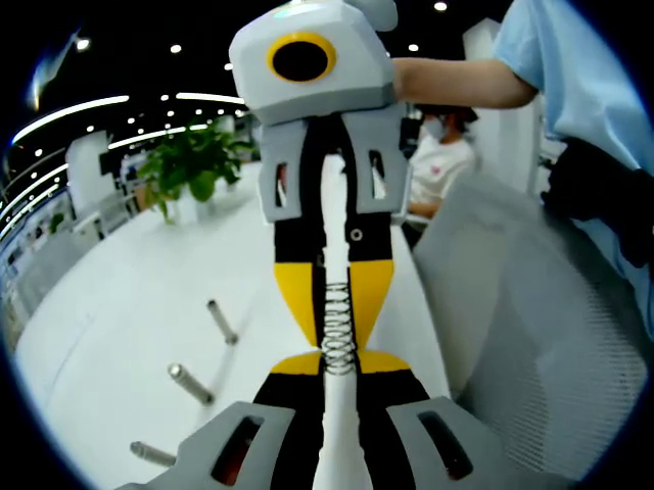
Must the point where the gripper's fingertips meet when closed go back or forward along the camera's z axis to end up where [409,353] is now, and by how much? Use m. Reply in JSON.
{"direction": "forward", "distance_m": 0.072}

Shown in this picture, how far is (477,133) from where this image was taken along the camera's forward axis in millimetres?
1497

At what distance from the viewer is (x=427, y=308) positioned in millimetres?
236

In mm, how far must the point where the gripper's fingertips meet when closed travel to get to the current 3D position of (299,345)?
106

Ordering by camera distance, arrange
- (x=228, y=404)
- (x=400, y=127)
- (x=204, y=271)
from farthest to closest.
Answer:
(x=204, y=271), (x=228, y=404), (x=400, y=127)

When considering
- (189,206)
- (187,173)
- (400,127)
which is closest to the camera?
(400,127)

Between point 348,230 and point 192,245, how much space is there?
0.45m

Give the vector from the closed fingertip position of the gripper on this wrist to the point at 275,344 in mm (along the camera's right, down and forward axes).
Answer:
(-64, 41, 92)

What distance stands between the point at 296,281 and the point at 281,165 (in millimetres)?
64

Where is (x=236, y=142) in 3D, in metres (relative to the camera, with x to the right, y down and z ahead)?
(-0.274, -0.305, 0.517)

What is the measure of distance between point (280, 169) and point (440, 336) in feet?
0.77

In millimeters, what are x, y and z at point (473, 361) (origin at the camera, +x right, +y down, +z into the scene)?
(140, 112, 163)

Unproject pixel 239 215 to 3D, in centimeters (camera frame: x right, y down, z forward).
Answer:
(-25.4, -9.3, 54.6)

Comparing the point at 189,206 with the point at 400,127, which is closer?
the point at 400,127

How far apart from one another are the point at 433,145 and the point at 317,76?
1020 mm

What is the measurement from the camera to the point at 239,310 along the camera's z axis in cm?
25.0

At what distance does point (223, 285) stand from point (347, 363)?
0.26 meters

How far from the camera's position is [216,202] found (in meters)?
0.70

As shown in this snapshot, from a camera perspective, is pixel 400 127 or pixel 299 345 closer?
pixel 400 127

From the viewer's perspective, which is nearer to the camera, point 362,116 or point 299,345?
point 362,116

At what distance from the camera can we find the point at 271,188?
0.11 m

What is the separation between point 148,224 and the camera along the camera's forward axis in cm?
60.9

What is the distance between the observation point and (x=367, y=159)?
101 millimetres

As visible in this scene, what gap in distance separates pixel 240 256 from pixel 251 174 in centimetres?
97.0

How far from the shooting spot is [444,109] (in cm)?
71.3

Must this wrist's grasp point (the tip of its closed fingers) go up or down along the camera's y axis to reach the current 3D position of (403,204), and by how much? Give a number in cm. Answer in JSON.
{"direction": "up", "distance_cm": 8.0}

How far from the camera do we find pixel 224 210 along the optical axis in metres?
0.61
